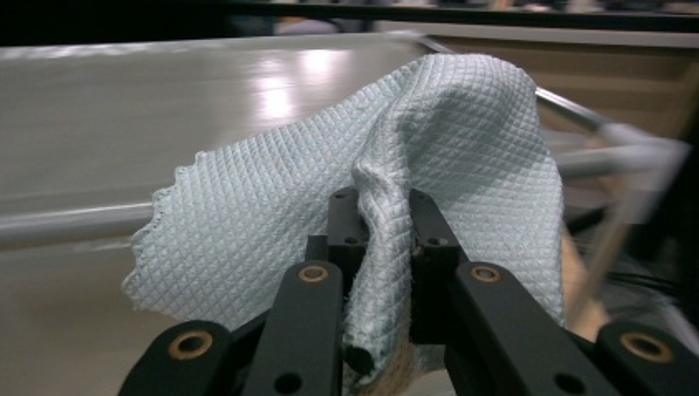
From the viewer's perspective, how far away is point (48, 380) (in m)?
0.264

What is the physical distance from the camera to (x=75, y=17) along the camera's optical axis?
1143 millimetres

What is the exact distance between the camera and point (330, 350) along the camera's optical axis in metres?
0.054

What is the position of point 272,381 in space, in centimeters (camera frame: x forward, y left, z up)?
(4.9, 1.1, -2.5)

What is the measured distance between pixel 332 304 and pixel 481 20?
3.996ft

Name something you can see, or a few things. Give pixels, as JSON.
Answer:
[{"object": "cloth", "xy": [371, 181]}]

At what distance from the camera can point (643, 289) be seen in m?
1.189

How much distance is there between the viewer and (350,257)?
7.9 cm

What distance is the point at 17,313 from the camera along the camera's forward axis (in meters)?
0.313

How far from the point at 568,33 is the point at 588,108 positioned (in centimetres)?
30.7

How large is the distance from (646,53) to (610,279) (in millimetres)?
815

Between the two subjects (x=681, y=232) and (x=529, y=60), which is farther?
(x=529, y=60)

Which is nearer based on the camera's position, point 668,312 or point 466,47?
point 668,312

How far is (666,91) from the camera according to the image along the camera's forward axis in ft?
4.370

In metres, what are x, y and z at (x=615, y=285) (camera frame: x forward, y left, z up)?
(1.204, -0.896, -0.296)

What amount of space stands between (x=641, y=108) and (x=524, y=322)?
1756mm

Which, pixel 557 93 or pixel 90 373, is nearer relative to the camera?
pixel 90 373

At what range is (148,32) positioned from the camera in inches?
50.36
